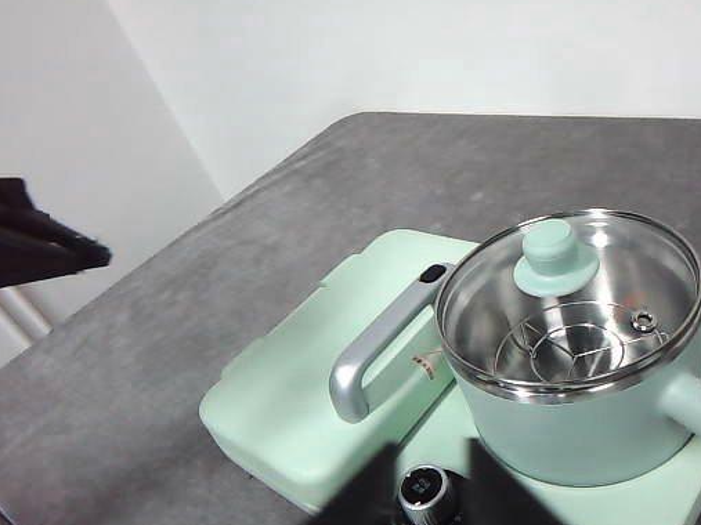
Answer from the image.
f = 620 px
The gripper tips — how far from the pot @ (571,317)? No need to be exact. 10 in
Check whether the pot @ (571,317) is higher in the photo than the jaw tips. yes
